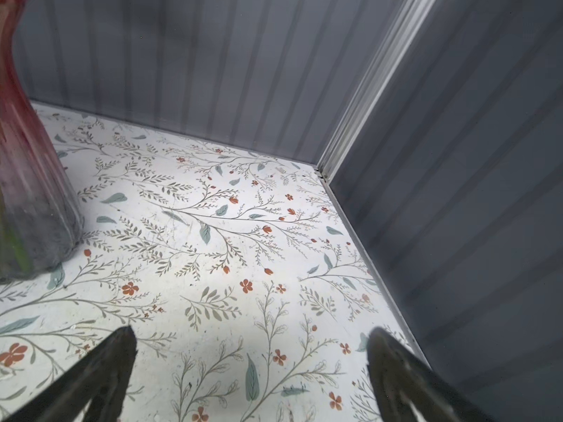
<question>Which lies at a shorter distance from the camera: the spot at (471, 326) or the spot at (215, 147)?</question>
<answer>spot at (471, 326)</answer>
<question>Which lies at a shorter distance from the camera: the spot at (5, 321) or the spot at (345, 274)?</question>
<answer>spot at (5, 321)</answer>
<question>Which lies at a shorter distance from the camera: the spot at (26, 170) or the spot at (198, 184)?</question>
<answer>spot at (26, 170)</answer>
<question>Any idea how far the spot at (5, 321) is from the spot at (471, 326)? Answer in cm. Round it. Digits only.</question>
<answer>50</answer>
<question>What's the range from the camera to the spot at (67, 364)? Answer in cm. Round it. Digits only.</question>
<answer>17</answer>
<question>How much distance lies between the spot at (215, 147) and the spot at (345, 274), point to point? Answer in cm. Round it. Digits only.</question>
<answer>34</answer>
